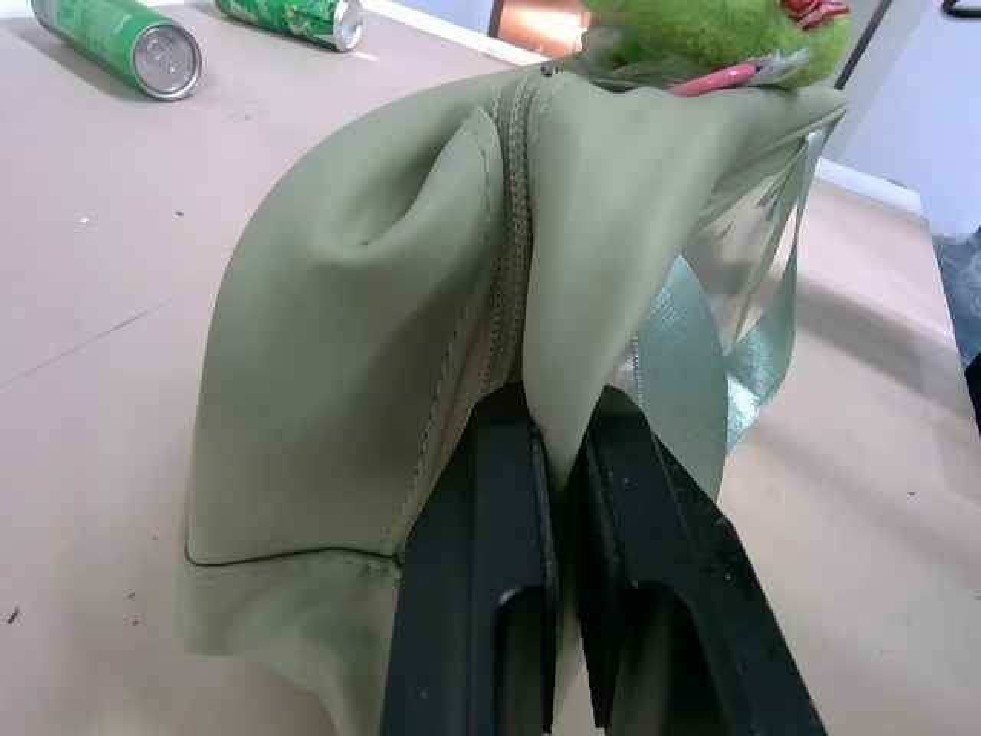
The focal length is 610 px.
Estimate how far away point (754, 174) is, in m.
0.128
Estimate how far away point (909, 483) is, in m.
0.286
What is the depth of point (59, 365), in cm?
22.9
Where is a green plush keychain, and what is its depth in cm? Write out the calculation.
Location: (649, 42)
Opposite edges: (584, 44), (846, 44)
Size in pixels = 846 - 584 = 262 px
True size ≈ 5.0 cm
Depth = focal length × true size / size in pixels = 610 × 5.0 / 262 = 11.6 cm
